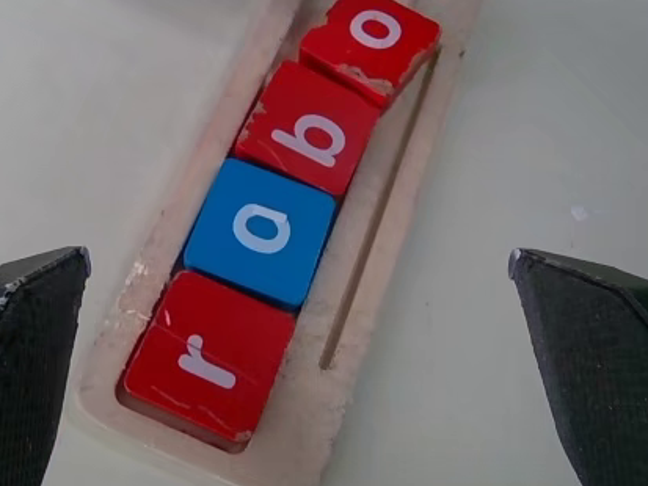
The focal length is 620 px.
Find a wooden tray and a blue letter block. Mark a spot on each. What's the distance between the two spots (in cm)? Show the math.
Wooden tray: at (284, 458), depth ≈ 13.8 cm
Blue letter block: at (264, 223), depth ≈ 15.0 cm
Difference in the image plane ≈ 5.3 cm
Depth difference = 15.0 - 13.8 = 1.2 cm
Total distance = √(difference in the image plane² + depth difference²) = √(5.3² + 1.2²) = 5.4 cm
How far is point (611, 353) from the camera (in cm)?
7.6
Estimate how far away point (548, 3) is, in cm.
20.1
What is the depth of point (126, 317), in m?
0.14
